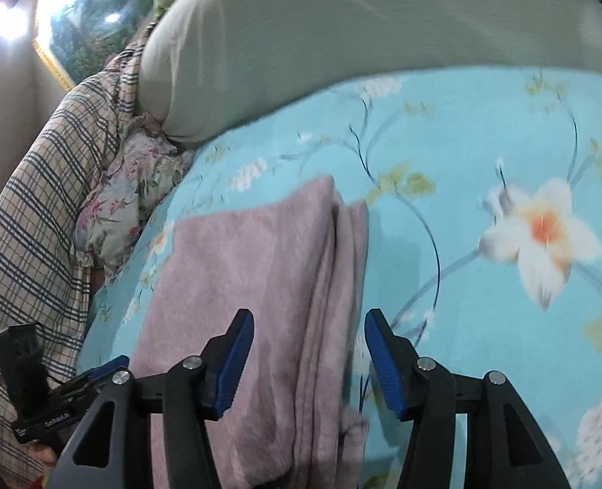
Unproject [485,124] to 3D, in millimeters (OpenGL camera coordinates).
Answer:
(198, 132, -199)

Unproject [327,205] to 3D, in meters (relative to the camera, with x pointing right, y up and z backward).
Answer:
(0.021, 0.031, -0.202)

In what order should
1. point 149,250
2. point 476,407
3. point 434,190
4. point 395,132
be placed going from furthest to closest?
point 149,250 → point 395,132 → point 434,190 → point 476,407

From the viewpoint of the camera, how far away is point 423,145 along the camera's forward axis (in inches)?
9.22

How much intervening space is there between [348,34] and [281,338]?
15.73 inches

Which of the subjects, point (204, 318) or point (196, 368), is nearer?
point (196, 368)

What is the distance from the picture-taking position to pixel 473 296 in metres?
0.143

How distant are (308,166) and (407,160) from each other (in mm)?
125

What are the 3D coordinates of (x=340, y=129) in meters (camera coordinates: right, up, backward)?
(0.051, 0.154, -0.311)

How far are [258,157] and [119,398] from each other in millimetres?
384

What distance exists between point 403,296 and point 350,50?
14.01 inches

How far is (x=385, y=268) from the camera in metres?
0.198

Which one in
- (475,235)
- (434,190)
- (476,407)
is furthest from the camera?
(434,190)

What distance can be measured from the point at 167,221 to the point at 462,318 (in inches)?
20.48

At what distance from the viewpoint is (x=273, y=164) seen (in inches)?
14.09

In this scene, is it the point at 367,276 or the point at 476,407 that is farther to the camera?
the point at 367,276

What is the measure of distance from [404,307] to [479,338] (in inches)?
2.44

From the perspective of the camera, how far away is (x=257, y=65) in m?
0.357

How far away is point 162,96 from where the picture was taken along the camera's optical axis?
18.24 inches

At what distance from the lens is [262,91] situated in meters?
0.402

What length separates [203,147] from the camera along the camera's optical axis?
554 millimetres

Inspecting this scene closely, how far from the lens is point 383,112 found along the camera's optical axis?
28.5 centimetres
